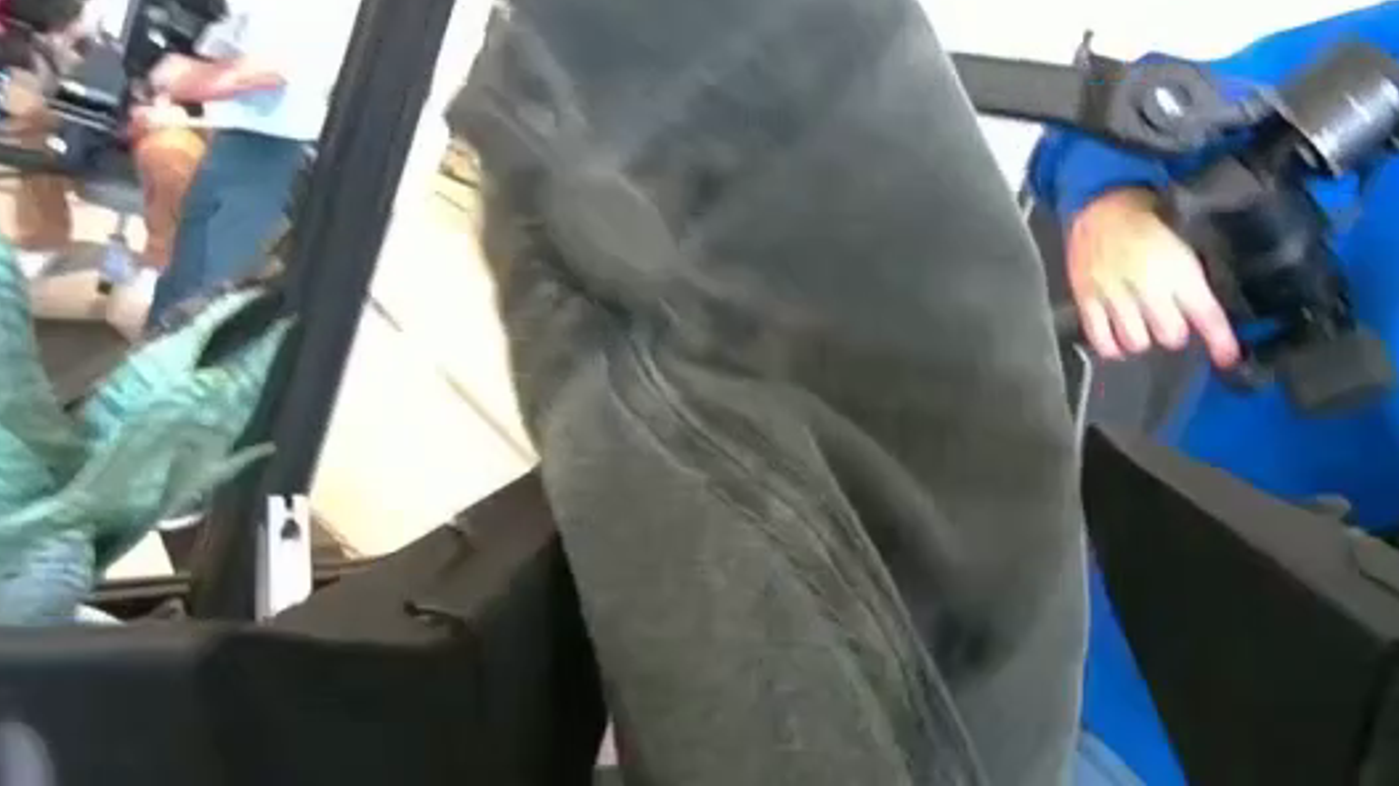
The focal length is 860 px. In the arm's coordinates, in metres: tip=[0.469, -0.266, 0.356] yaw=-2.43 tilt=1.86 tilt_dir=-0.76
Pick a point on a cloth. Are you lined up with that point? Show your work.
Cloth: at (78, 476)
Going straight down, the gripper lands at: (892, 464)
Gap right in the picture ~ -0.264 m
Gap up in the picture ~ 0.214 m
Picture right, in the arm's axes = (cos(yaw), sin(yaw)) = (cos(-2.43), sin(-2.43)) = (-0.757, -0.653)
Picture up, in the arm's axes = (-sin(yaw), cos(yaw)) = (0.653, -0.757)
Move = gap right * picture right + gap up * picture up = -0.264 * (-0.757, -0.653) + 0.214 * (0.653, -0.757) = (0.340, 0.010) m
Target = tip + move = (0.469, -0.266) + (0.340, 0.010) = (0.809, -0.256) m
Length of the move = sqrt(0.340**2 + 0.010**2) = 0.340 m
Lined up (within 0.02 m)? 0.340 >= 0.02, so no
